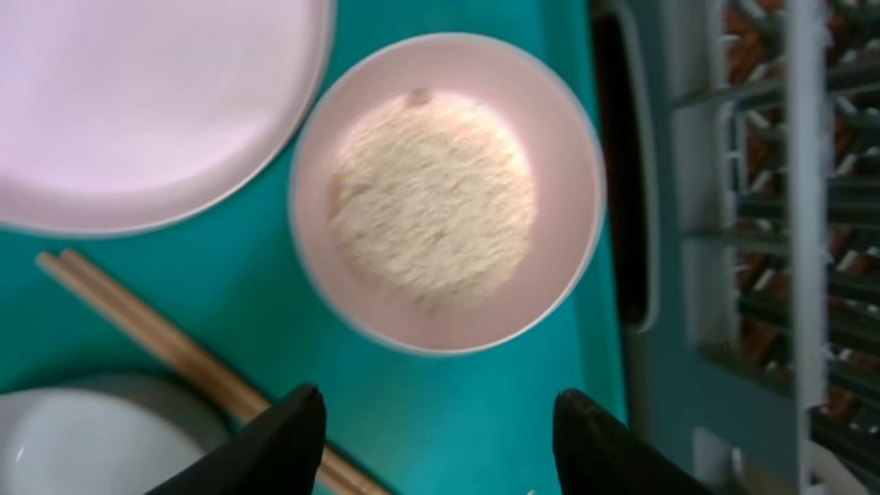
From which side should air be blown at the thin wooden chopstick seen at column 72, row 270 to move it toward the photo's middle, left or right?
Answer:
left
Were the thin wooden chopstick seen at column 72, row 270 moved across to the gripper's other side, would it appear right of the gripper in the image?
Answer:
yes
